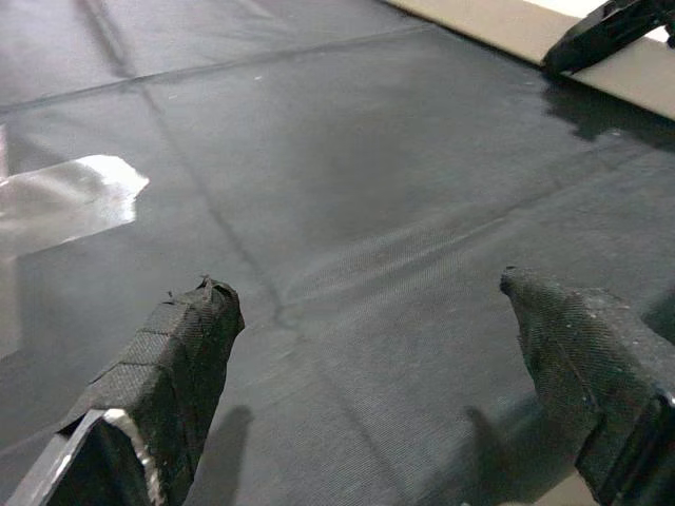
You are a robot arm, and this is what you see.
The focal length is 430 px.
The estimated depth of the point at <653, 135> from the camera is 0.298 metres.
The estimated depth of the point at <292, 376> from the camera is 0.176 metres.
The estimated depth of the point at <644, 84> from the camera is 0.306 metres.
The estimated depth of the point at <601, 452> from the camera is 0.070 metres.
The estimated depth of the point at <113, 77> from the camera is 0.322 metres.
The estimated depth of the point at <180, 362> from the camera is 0.073 metres.
